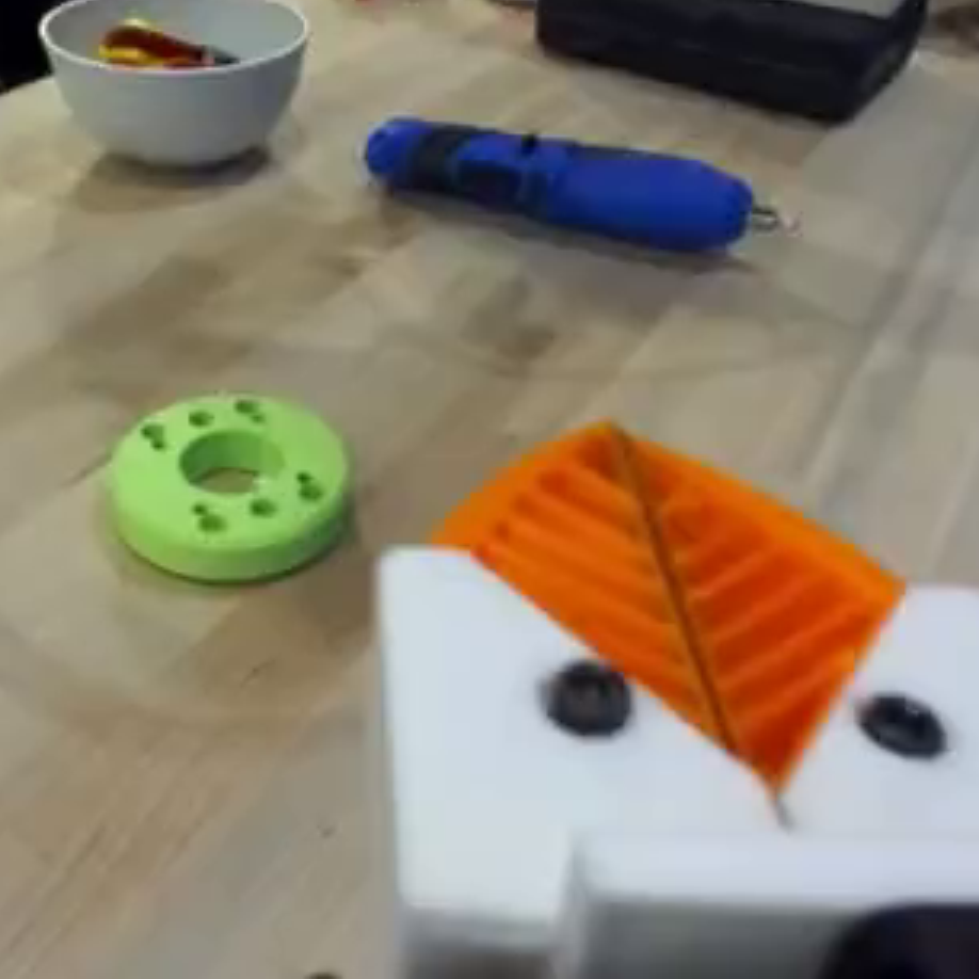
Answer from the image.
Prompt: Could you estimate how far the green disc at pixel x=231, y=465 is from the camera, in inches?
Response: 17.7

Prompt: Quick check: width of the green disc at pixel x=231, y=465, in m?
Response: 0.085

